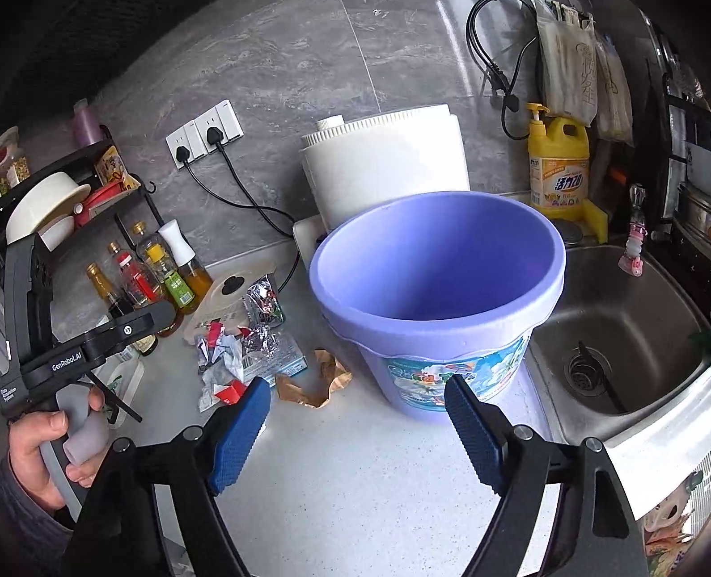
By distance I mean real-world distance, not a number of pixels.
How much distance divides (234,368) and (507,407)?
12.87 inches

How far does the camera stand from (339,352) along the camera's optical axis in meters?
0.358

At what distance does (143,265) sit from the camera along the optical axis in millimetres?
475

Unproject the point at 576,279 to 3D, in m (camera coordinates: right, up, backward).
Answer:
(0.431, 0.025, -0.411)

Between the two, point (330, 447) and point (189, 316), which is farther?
point (189, 316)

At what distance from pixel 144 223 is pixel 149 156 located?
18.0 cm

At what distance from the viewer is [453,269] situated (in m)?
0.297

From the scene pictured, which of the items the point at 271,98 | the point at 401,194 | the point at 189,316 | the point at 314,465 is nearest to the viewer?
the point at 314,465

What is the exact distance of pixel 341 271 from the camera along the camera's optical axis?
0.240 meters

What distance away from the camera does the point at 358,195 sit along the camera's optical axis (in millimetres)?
288

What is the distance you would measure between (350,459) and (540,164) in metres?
0.550

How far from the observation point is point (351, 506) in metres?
0.194

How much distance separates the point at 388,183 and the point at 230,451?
275 millimetres

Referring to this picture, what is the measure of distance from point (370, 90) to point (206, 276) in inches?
21.06

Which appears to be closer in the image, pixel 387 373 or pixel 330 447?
pixel 387 373

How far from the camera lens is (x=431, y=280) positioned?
31.2 centimetres

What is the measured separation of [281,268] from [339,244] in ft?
1.181

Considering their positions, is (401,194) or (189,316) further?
(189,316)

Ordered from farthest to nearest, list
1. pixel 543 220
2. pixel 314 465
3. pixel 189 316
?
pixel 189 316, pixel 314 465, pixel 543 220

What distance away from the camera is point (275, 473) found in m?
0.237

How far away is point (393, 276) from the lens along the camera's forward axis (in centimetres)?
30.3

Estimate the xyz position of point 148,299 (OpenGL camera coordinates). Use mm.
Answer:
(-457, -17, -481)

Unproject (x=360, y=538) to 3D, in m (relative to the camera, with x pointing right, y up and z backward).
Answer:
(0.005, -0.217, -0.166)
